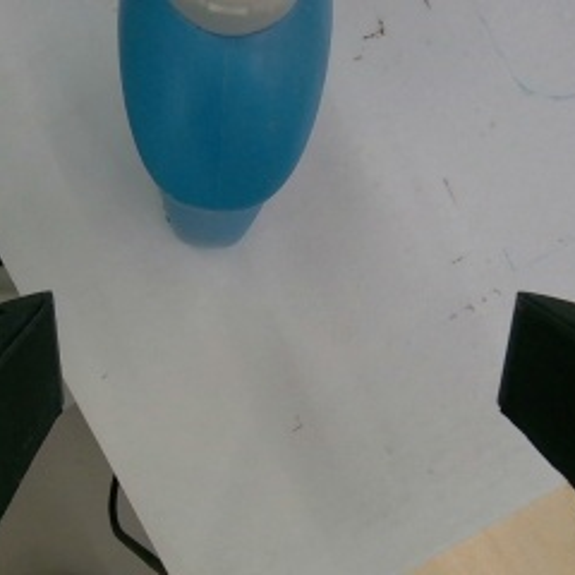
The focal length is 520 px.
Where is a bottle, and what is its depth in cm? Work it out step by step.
Location: (226, 109)
Opposite edges: (130, 123), (312, 123)
Size in pixels = 312 - 130 = 182 px
Actual size ≈ 4.7 cm
Distance from the camera = focal length · actual size / size in pixels = 520 · 4.7 / 182 = 13.4 cm
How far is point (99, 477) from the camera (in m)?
0.923
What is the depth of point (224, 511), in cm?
28.6
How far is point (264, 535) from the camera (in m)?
0.287
